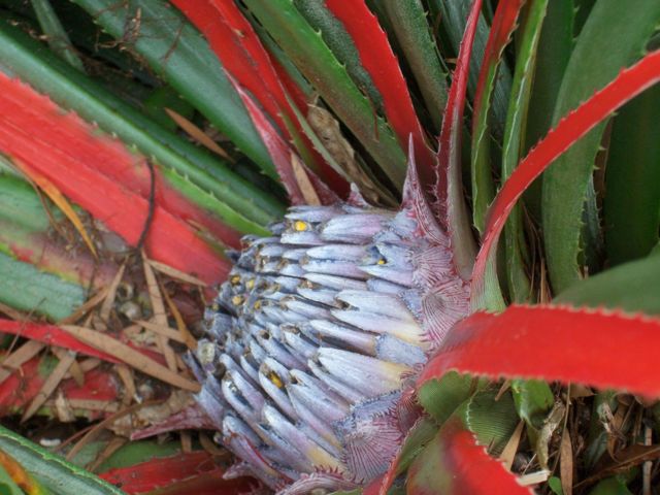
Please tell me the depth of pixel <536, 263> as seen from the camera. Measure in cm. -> 61.8 cm
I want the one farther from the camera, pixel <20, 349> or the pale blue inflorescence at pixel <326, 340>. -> Pixel <20, 349>
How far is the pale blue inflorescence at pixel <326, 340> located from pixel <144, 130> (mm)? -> 196 mm
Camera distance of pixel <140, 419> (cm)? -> 73.7 cm
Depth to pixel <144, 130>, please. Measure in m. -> 0.718 m
